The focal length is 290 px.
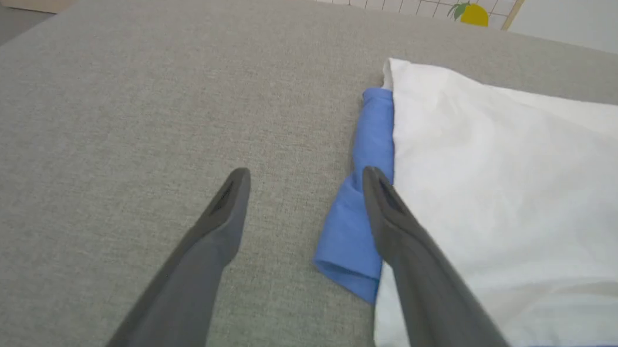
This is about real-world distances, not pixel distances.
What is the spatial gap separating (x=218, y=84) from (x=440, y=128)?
180 mm

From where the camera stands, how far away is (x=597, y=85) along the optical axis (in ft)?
1.001

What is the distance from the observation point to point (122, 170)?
0.179 metres

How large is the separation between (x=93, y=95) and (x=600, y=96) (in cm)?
47.4

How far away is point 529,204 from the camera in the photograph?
176mm

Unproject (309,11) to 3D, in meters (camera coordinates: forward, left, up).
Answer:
(0.362, 0.000, 0.210)

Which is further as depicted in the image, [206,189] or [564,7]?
[564,7]

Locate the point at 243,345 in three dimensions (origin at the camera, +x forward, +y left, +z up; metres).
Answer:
(0.128, 0.029, -0.075)

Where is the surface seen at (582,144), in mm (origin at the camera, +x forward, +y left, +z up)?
(209, -195, 21)

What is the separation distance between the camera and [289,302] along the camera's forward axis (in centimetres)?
14.2

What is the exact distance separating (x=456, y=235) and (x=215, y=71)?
0.744 feet

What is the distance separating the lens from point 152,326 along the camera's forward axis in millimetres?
57

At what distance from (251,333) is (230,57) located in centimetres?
23.5

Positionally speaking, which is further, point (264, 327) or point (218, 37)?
point (218, 37)

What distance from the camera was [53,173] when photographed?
0.173 metres

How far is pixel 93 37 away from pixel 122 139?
0.184 metres

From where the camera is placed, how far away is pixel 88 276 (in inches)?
5.55

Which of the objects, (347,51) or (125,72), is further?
(347,51)

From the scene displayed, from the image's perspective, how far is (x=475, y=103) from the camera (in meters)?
0.229

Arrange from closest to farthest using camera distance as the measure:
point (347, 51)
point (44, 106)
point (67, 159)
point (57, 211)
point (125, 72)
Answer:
point (57, 211)
point (67, 159)
point (44, 106)
point (125, 72)
point (347, 51)

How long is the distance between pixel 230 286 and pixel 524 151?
8.19 inches

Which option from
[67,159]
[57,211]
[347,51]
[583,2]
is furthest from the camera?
[583,2]

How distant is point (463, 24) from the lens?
0.380 m
